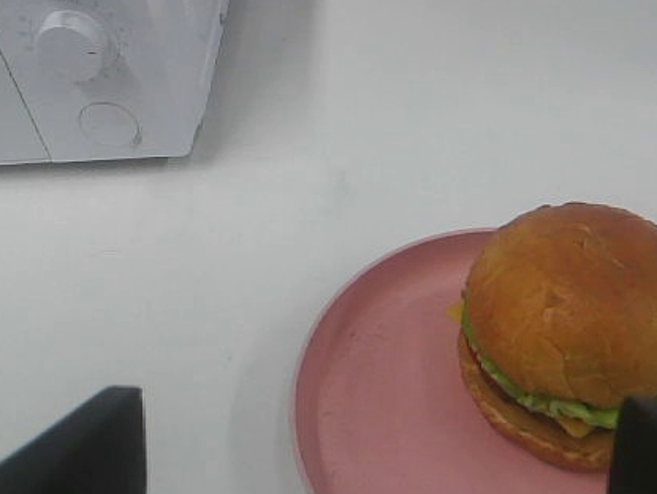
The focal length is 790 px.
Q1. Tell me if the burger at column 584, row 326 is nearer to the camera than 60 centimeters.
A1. Yep

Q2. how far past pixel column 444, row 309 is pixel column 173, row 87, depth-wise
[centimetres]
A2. 7.3 centimeters

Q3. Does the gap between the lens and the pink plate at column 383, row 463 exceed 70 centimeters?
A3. Nope

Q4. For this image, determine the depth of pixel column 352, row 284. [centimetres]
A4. 40.9 centimeters

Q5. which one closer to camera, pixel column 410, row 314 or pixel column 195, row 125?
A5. Pixel column 410, row 314

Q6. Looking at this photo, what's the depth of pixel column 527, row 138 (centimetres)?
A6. 50.2 centimeters

